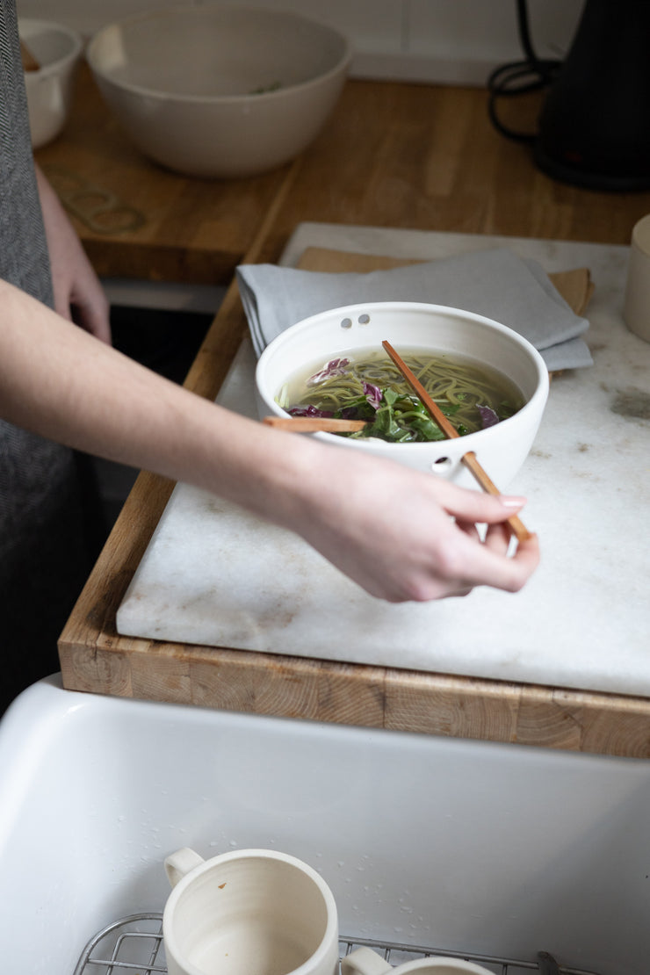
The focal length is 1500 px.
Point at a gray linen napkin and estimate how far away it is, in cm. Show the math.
Position in the image: (424, 283)
Opposite edges: (240, 285), (588, 324)
Span in pixels = √((588 - 240)² + (324 - 285)²) = 350 px
Real span ≈ 23.9 cm
Depth = focal length × real span / span in pixels = 1500 × 23.9 / 350 = 102.4 cm
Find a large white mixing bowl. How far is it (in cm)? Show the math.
Position in the image: (220, 85)
Opposite edges: (97, 81), (342, 87)
Span in pixels = √((342 - 97)² + (87 - 81)²) = 245 px
Real span ≈ 22.4 cm
Depth = focal length × real span / span in pixels = 1500 × 22.4 / 245 = 137.1 cm
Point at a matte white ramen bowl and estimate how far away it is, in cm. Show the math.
Position in the image: (404, 339)
Opposite edges: (276, 339), (542, 413)
Span in pixels = √((542 - 276)² + (413 - 339)²) = 276 px
Real span ≈ 16.8 cm
Depth = focal length × real span / span in pixels = 1500 × 16.8 / 276 = 91.3 cm
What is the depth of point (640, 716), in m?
0.801
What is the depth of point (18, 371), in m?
0.758
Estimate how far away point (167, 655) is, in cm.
82.8
